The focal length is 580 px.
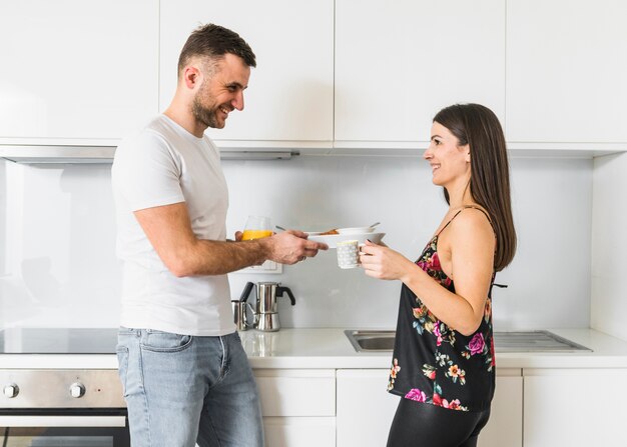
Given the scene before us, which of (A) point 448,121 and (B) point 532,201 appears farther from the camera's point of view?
(B) point 532,201

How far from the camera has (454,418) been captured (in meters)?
1.40

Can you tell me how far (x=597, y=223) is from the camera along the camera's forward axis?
7.69 feet

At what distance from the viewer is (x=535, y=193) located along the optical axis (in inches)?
93.6

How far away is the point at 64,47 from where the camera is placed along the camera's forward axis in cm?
196

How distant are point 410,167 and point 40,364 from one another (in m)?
1.52

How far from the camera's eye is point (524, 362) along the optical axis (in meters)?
1.82

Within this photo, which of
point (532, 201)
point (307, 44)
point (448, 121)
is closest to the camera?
point (448, 121)

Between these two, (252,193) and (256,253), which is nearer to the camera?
(256,253)

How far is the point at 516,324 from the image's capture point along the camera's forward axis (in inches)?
93.4

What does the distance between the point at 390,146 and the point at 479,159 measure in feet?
2.01

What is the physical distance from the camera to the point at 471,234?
1.36 meters

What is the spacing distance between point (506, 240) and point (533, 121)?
2.55 ft

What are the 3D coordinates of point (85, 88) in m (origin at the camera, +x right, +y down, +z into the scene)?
(-0.78, -0.46, 1.97)

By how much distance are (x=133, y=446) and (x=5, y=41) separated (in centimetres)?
141

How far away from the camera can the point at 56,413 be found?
1.76m

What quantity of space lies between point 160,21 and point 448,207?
4.27 ft

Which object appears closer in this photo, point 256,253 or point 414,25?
point 256,253

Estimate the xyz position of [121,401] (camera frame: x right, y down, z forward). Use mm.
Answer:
(-585, 544, 1761)

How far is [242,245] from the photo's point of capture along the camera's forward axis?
1518 millimetres

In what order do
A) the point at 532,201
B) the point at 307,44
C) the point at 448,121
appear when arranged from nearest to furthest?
the point at 448,121 < the point at 307,44 < the point at 532,201

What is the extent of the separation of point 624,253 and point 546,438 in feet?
2.55

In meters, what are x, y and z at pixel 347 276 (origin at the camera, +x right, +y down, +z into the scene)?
(0.14, 0.22, 2.37)
